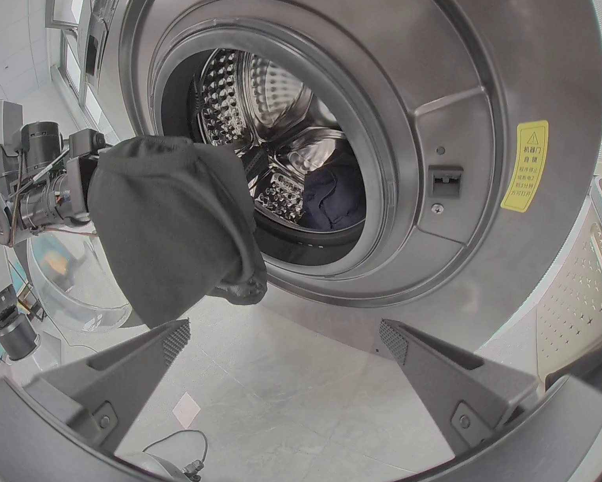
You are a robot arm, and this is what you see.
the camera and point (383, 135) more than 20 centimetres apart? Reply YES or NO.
NO

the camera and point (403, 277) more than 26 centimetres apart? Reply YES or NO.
NO

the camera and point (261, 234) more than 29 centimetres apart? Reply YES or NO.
YES

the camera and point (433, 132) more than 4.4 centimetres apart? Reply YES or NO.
YES

